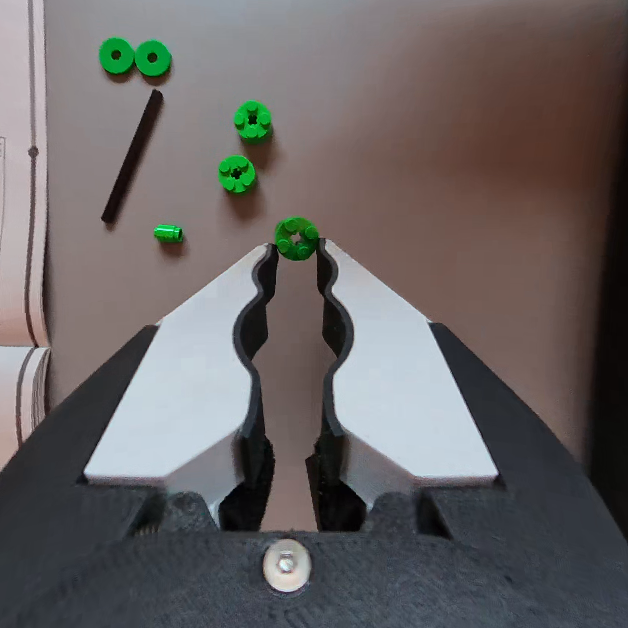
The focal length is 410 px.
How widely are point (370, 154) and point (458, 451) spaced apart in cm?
14.4

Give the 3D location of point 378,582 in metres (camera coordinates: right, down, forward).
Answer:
(0.008, 0.032, 0.052)

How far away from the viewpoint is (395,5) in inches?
6.69

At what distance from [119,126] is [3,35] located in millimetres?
67

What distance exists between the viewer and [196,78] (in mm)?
173

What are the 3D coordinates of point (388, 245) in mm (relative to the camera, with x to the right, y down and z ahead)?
(33, -33, 183)

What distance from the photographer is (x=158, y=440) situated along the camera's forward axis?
0.231ft

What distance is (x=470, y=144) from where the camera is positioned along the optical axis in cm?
17.8

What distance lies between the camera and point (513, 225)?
18.3 cm

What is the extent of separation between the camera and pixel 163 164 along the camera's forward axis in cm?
17.8

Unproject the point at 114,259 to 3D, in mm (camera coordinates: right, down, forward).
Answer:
(-93, -26, 183)

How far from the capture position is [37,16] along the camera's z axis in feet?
0.55

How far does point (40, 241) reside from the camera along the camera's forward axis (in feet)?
0.59

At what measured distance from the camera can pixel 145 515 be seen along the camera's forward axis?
0.205 feet

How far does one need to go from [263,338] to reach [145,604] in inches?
2.75
